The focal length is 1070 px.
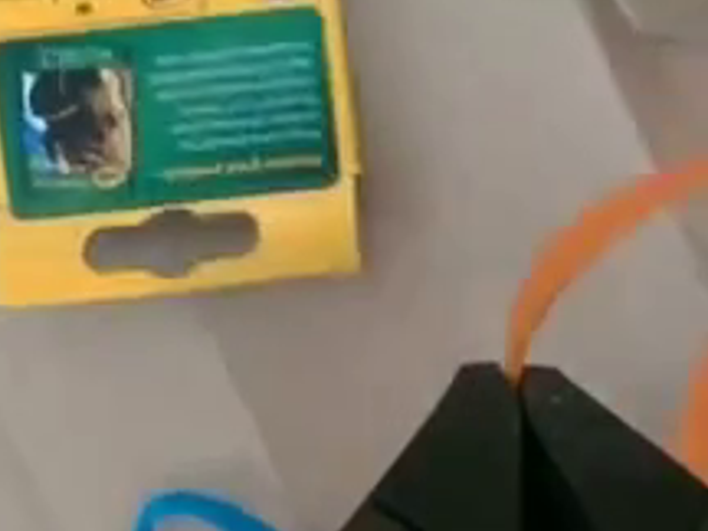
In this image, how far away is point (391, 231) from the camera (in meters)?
0.207

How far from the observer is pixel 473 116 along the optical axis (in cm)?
20.3

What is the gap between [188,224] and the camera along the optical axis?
7.83 inches

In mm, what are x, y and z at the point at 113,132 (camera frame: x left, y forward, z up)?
(44, 199, 25)

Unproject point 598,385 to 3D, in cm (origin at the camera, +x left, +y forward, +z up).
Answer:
(-4.8, 20.7, -2.3)

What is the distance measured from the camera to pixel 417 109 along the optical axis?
0.204 metres

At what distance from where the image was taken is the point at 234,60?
0.640 feet

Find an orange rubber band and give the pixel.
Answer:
(667, 306)

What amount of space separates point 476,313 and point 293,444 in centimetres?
4.5

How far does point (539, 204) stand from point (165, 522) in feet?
0.324

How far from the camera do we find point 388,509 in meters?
0.073

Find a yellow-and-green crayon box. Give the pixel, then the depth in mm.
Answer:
[165,11], 195 mm

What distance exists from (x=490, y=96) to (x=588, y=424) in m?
0.122

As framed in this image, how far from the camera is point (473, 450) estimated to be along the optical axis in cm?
8.3

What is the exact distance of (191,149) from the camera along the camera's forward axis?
0.198 metres

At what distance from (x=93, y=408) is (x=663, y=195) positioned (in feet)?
0.395
